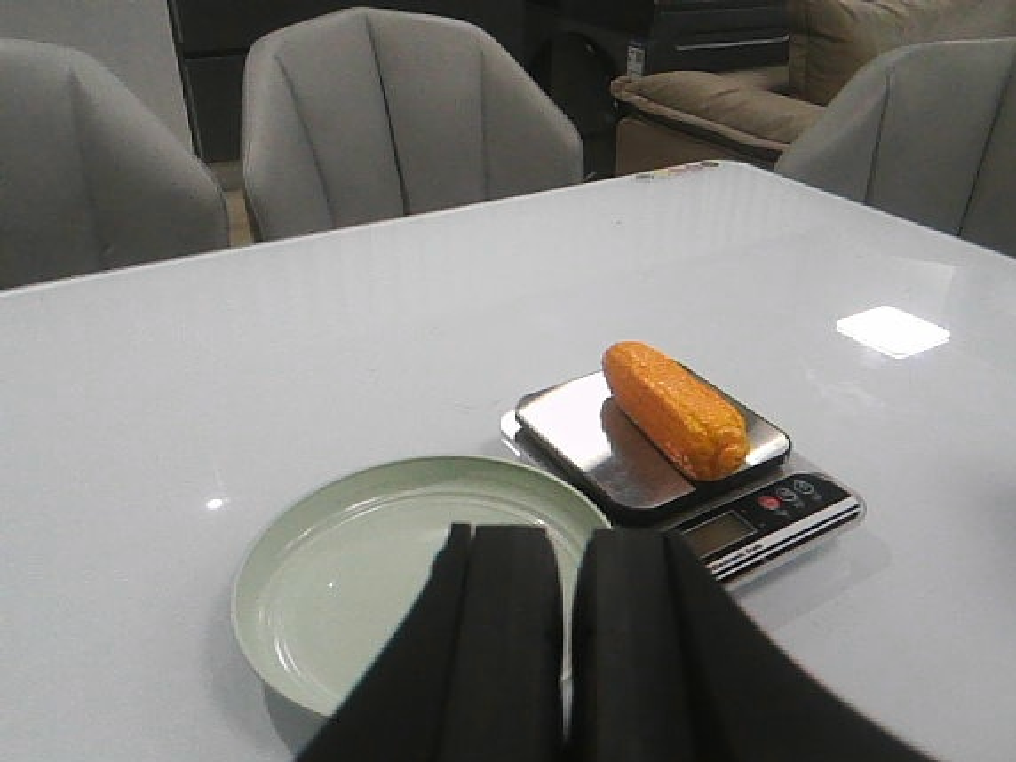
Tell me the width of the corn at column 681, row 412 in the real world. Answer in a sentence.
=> The corn at column 681, row 412 has a width of 5 centimeters.
